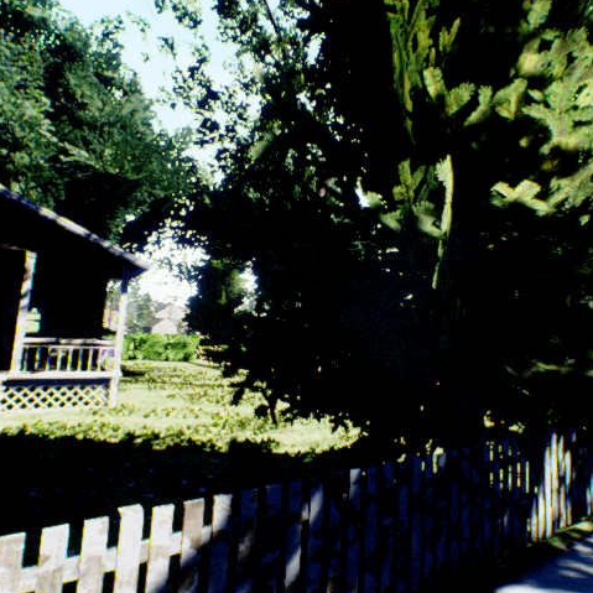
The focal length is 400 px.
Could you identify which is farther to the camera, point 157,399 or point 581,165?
point 157,399

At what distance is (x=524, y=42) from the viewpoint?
160 inches

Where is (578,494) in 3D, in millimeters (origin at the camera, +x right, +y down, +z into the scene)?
(4002, 2802, 5406)

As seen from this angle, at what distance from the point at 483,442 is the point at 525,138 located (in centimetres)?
364

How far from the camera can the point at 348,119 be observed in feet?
21.7

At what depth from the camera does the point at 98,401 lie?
13.7m

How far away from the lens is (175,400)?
14.5m

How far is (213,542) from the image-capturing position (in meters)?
2.69

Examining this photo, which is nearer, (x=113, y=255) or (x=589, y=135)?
(x=589, y=135)

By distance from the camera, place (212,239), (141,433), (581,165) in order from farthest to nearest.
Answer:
1. (212,239)
2. (141,433)
3. (581,165)

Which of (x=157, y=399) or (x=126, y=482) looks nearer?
(x=126, y=482)

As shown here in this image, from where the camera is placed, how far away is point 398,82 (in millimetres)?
3573

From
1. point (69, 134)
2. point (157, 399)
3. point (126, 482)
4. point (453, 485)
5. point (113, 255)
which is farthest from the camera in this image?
point (69, 134)

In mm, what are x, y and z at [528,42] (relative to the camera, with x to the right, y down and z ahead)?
(2484, -2714, 4042)

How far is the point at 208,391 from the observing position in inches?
671

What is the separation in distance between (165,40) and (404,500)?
17.6m

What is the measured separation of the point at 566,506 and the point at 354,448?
11.8 feet

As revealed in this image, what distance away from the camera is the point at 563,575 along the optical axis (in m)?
3.96

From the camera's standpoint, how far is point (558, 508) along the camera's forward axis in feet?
16.7

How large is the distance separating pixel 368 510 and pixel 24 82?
35097 millimetres

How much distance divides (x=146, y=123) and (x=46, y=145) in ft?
59.2

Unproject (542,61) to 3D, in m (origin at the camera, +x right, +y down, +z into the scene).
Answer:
(2.72, -2.58, 4.15)

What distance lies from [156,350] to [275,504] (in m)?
33.3
